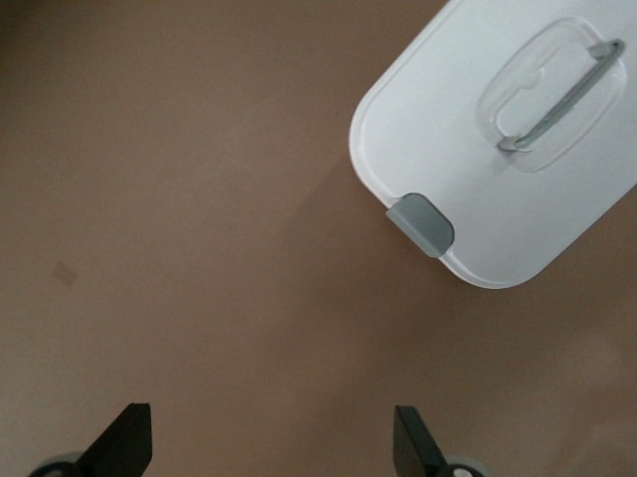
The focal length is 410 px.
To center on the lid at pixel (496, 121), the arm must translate right.
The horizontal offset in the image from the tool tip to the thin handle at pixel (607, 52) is 26.4 centimeters right.
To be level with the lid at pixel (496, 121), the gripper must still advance 20.2 centimeters.
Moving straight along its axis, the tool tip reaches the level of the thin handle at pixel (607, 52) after 19.4 centimeters.
